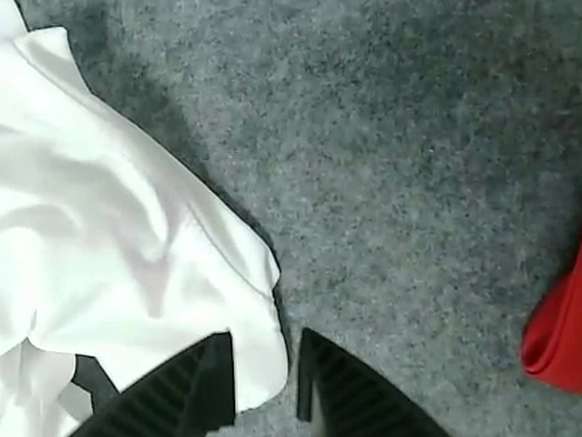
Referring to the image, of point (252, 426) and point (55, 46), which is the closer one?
point (55, 46)

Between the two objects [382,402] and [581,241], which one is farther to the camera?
[581,241]

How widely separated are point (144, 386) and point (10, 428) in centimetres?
12.4

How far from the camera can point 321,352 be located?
12.5cm

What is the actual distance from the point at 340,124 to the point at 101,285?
0.104 meters

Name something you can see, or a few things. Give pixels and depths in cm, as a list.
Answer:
- crumpled white shirt (4, 231): 18.0 cm

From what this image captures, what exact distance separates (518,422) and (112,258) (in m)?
0.163

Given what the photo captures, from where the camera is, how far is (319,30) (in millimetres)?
227

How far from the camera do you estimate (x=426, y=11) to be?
0.223 meters

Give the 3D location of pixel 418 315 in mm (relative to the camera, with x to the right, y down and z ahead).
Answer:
(49, 37, 232)

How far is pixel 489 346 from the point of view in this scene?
230 millimetres

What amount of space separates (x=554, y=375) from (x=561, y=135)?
0.084 metres

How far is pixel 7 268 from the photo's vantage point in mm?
180

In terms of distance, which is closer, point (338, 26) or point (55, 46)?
point (55, 46)

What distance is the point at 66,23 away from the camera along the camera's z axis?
235 millimetres

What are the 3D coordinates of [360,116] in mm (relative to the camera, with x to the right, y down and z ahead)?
(26, -38, 228)

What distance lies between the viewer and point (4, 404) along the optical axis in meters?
0.199

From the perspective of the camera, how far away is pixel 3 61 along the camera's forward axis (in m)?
0.200
